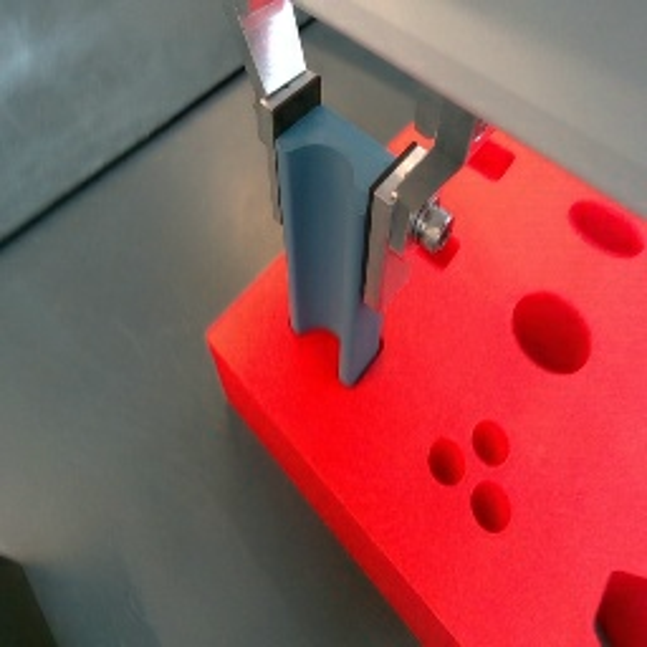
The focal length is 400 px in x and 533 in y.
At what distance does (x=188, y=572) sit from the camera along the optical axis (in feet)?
0.615

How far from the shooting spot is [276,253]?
27.3 centimetres

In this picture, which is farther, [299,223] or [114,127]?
[114,127]

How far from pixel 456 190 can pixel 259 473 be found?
6.35 inches

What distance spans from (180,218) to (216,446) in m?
0.140

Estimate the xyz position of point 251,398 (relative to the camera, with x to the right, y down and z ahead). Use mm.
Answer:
(-30, 26, 180)

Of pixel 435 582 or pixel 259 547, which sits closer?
pixel 435 582

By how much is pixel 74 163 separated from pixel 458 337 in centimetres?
29.6

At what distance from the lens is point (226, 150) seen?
0.323m

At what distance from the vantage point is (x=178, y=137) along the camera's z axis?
1.087 feet

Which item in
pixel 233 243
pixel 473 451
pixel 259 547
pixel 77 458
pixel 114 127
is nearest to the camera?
pixel 473 451

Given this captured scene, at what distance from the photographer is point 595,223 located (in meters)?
0.223

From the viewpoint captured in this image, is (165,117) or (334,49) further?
(334,49)

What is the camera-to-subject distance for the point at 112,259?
0.899 ft

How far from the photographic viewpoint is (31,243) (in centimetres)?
28.2

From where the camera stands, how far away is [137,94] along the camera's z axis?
0.326 m

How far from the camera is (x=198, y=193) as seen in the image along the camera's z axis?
302 mm

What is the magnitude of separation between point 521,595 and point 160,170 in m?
0.311

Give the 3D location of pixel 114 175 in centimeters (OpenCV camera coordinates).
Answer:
(-16.1, -8.9, 31.3)

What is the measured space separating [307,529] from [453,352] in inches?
3.77

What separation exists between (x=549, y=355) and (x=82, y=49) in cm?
36.6

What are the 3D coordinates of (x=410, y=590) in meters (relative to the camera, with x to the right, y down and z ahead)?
(0.034, 0.072, 0.141)

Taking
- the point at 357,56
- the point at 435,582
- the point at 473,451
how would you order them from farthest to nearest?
the point at 357,56 > the point at 473,451 > the point at 435,582
